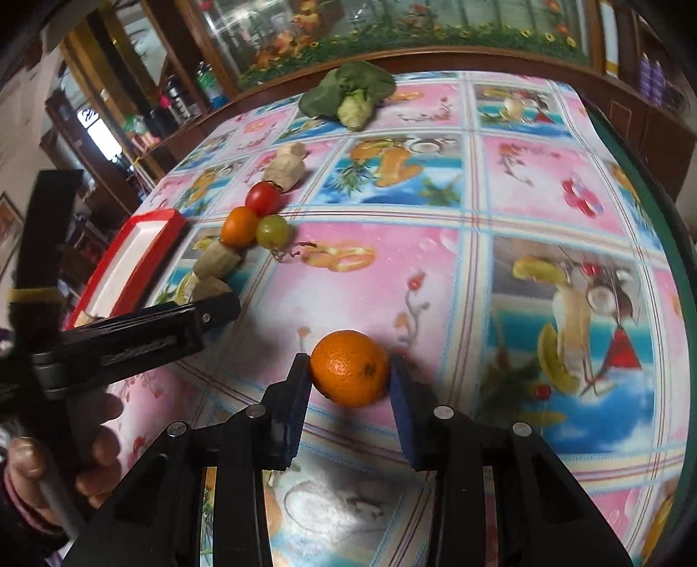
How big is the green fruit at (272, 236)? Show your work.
Physical size ≈ 2.7 cm
Edge pixels: (269, 250), (278, 215)
Size in the image = √((278 - 269)² + (250 - 215)²) = 36 px
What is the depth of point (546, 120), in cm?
20.8
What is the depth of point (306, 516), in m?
0.096
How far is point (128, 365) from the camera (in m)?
0.075
